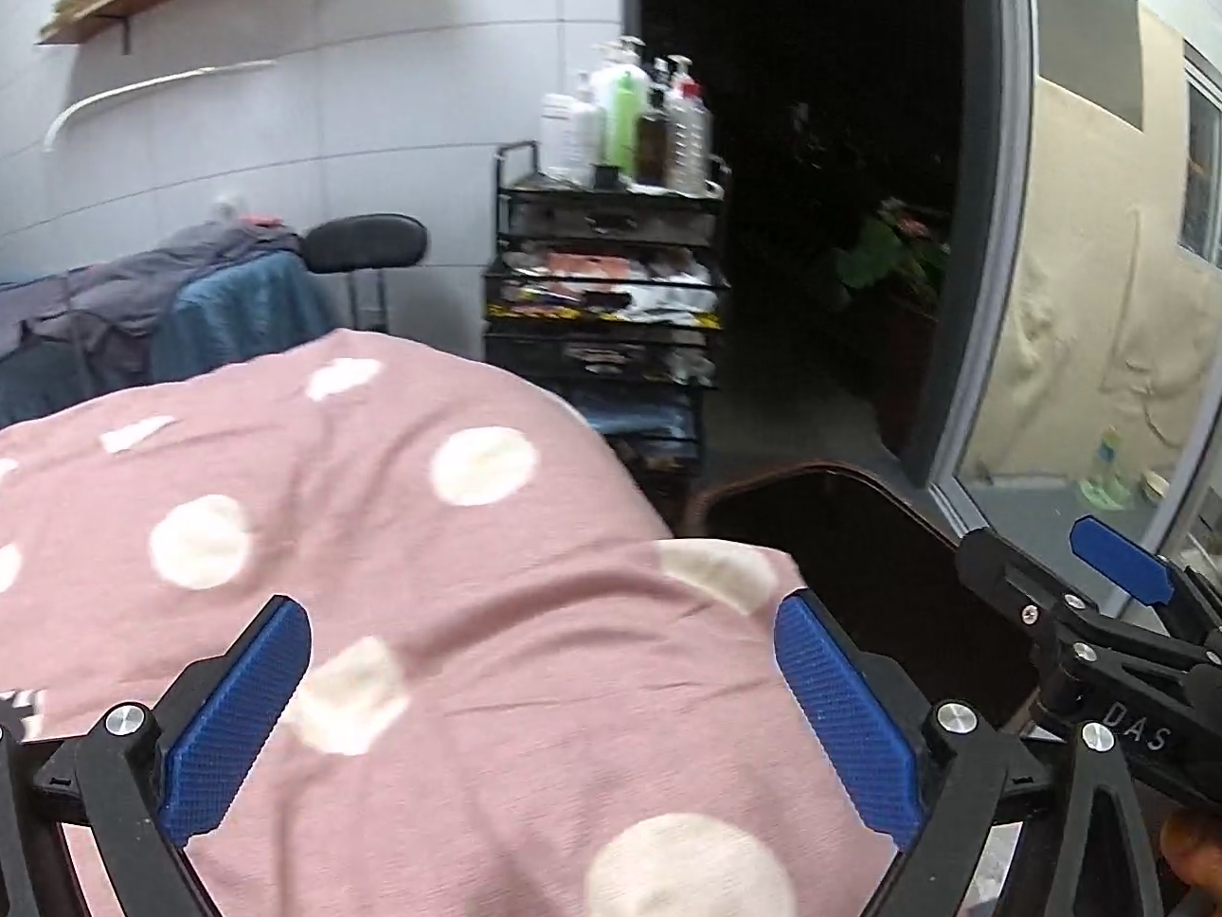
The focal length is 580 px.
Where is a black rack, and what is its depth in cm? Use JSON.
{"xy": [617, 355], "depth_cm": 76.2}
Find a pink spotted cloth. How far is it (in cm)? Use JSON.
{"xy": [543, 786], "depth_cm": 17.0}
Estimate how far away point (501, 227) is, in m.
0.844
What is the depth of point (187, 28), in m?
1.088
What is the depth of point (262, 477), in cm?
36.1
